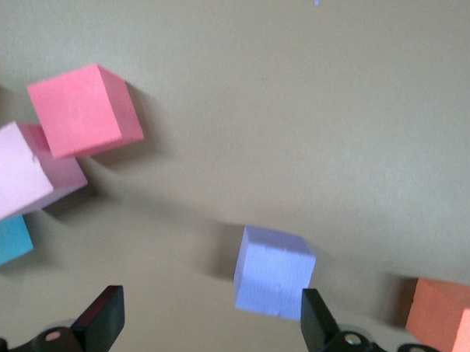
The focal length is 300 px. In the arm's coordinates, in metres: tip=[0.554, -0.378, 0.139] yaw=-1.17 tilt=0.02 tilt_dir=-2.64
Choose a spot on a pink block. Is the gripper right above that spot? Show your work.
Pink block: at (83, 105)
Spot straight below the gripper: (221, 235)
Gap right in the image ≈ -0.104 m
Gap up in the image ≈ 0.122 m
Image right, in the arm's axes = (cos(yaw), sin(yaw)) = (cos(-1.17), sin(-1.17)) = (0.390, -0.921)
Image up, in the arm's axes = (-sin(yaw), cos(yaw)) = (0.921, 0.390)
Move = gap right · image right + gap up · image up = -0.104 · (0.390, -0.921) + 0.122 · (0.921, 0.390) = (0.072, 0.143) m
Goal = tip + move = (0.554, -0.378) + (0.072, 0.143) = (0.626, -0.235) m
Length of the move = √(0.072² + 0.143²) = 0.160 m
Lined up (within 0.02 m)? 0.160 ≥ 0.02, so no
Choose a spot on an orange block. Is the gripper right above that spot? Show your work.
Orange block: at (443, 320)
Spot straight below the gripper: (221, 235)
Gap right in the image ≈ 0.199 m
Gap up in the image ≈ -0.070 m
Image right, in the arm's axes = (cos(yaw), sin(yaw)) = (cos(-1.17), sin(-1.17)) = (0.390, -0.921)
Image up, in the arm's axes = (-sin(yaw), cos(yaw)) = (0.921, 0.390)
Move = gap right · image right + gap up · image up = 0.199 · (0.390, -0.921) + (-0.070) · (0.921, 0.390) = (0.013, -0.211) m
Goal = tip + move = (0.554, -0.378) + (0.013, -0.211) = (0.567, -0.589) m
Length of the move = √(0.013² + (-0.211)²) = 0.211 m
Lined up (within 0.02 m)? 0.211 ≥ 0.02, so no
